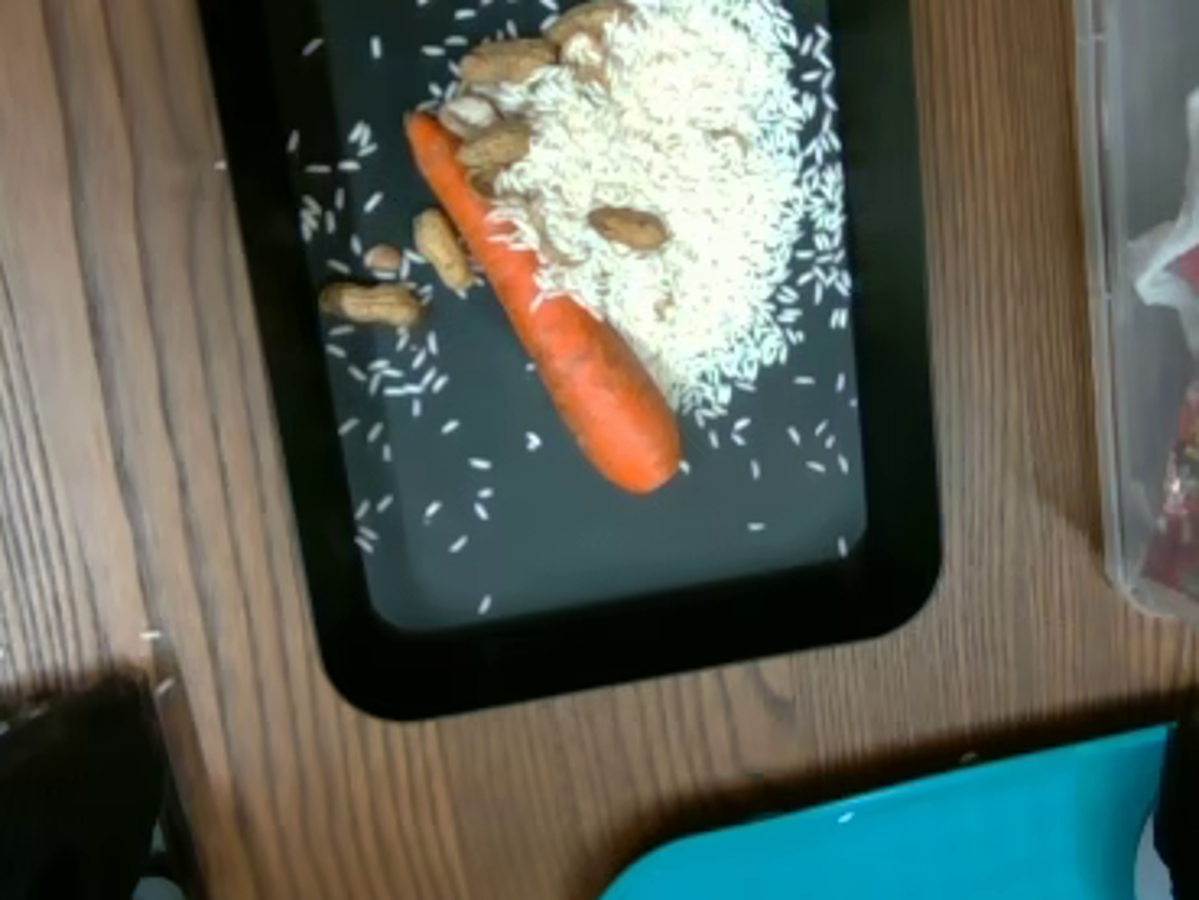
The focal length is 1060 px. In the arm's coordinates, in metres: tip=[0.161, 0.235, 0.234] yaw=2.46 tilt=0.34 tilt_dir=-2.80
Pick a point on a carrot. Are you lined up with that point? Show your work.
Carrot: pixel (612, 407)
Going straight down, the gripper lands at: (520, 358)
Error right in the image ≈ 0.026 m
Error up in the image ≈ -0.013 m
Image right, in the arm's axes = (cos(yaw), sin(yaw)) = (cos(2.46), sin(2.46)) = (-0.777, 0.630)
Image up, in the arm's axes = (-sin(yaw), cos(yaw)) = (-0.630, -0.777)
Move = error right × image right + error up × image up = 0.026 × (-0.777, 0.630) + (-0.013) × (-0.630, -0.777) = (-0.012, 0.026) m
New position = tip + move = (0.161, 0.235) + (-0.012, 0.026) = (0.149, 0.261) m
Length of the move = √((-0.012)² + 0.026²) = 0.029 m
Lined up (within 0.02 m)? 0.029 ≥ 0.02, so no
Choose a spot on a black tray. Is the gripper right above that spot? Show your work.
Black tray: pixel (778, 553)
Going straight down, the gripper lands at: (520, 358)
Error right in the image ≈ 0.084 m
Error up in the image ≈ -0.069 m
Image right, in the arm's axes = (cos(yaw), sin(yaw)) = (cos(2.46), sin(2.46)) = (-0.777, 0.630)
Image up, in the arm's axes = (-sin(yaw), cos(yaw)) = (-0.630, -0.777)
Move = error right × image right + error up × image up = 0.084 × (-0.777, 0.630) + (-0.069) × (-0.630, -0.777) = (-0.022, 0.107) m
New position = tip + move = (0.161, 0.235) + (-0.022, 0.107) = (0.139, 0.342) m
Length of the move = √((-0.022)² + 0.107²) = 0.109 m
Lined up (within 0.02 m)? 0.109 ≥ 0.02, so no
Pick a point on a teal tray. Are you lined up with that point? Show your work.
Teal tray: pixel (973, 859)
Going straight down, the gripper lands at: (520, 358)
Error right in the image ≈ 0.164 m
Error up in the image ≈ -0.193 m
Image right, in the arm's axes = (cos(yaw), sin(yaw)) = (cos(2.46), sin(2.46)) = (-0.777, 0.630)
Image up, in the arm's axes = (-sin(yaw), cos(yaw)) = (-0.630, -0.777)
Move = error right × image right + error up × image up = 0.164 × (-0.777, 0.630) + (-0.193) × (-0.630, -0.777) = (-0.006, 0.253) m
New position = tip + move = (0.161, 0.235) + (-0.006, 0.253) = (0.155, 0.488) m
Length of the move = √((-0.006)² + 0.253²) = 0.253 m
Lined up (within 0.02 m)? 0.253 ≥ 0.02, so no
